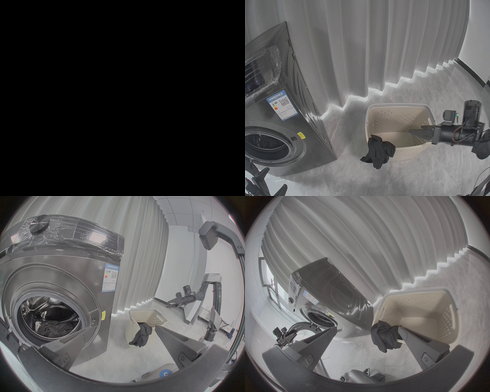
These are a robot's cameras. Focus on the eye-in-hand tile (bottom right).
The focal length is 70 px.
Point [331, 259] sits 56cm from the camera.
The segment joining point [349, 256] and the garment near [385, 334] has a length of 69cm.
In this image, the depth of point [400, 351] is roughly 38cm.
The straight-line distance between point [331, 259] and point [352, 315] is 56cm.
